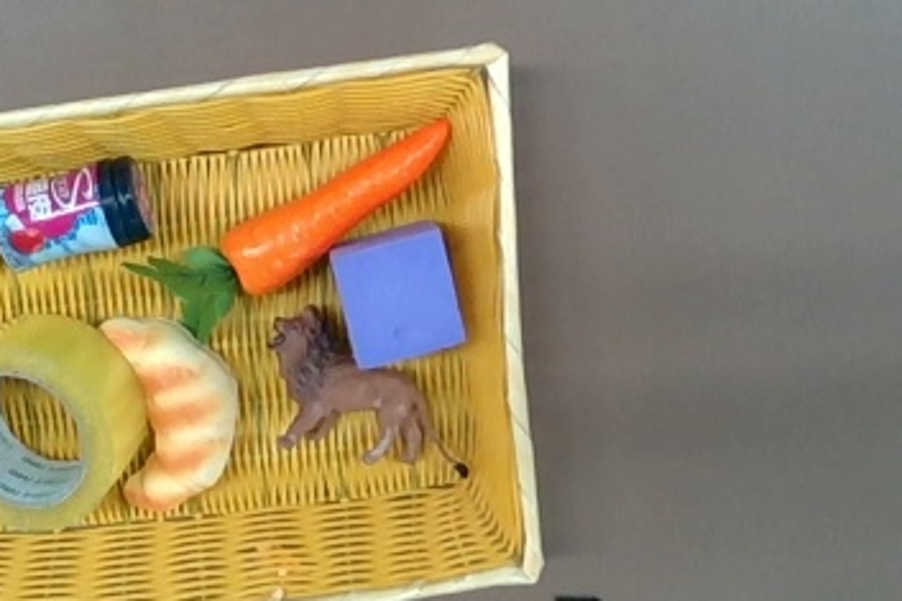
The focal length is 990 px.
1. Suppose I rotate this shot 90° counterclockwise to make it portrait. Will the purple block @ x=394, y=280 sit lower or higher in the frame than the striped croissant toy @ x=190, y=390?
Higher
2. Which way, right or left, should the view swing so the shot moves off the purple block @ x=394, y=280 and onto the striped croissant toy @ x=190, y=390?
Left
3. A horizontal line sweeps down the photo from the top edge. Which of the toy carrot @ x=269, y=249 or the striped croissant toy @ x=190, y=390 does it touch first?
The toy carrot
